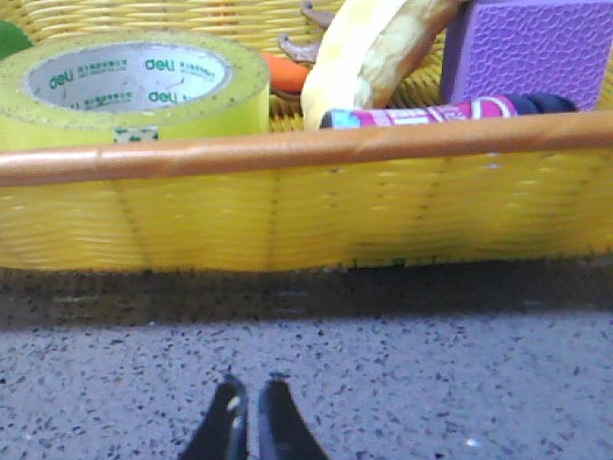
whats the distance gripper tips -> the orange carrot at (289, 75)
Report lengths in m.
0.235 m.
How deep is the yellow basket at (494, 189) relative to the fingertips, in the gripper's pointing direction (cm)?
5.8 cm along the approach axis.
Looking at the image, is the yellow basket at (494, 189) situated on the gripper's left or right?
Looks like right.
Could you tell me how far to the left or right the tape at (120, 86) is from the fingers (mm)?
Around 56 mm left.
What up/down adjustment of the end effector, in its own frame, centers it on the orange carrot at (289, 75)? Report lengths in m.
The TCP, moving up or down in the gripper's frame to center on the orange carrot at (289, 75), needs to go 0.060 m up.
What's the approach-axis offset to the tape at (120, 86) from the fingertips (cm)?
About 18.1 cm.
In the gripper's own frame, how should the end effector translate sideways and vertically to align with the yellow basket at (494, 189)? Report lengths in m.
It's 0.070 m right and 0.035 m up in the gripper's frame.
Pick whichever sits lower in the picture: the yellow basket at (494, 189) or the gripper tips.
In the picture, the gripper tips appear lower than the yellow basket at (494, 189).
